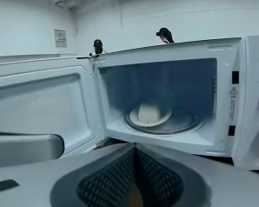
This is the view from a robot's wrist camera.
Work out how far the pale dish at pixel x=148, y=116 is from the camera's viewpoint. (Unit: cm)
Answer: 37.0 cm.
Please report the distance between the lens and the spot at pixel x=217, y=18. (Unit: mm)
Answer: 2347 mm.
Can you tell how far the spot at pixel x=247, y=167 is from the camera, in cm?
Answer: 18.8 cm.
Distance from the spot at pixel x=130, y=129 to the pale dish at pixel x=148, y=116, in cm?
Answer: 6.4 cm.
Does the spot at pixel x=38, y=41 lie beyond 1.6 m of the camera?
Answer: Yes.
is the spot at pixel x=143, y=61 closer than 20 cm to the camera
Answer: No.
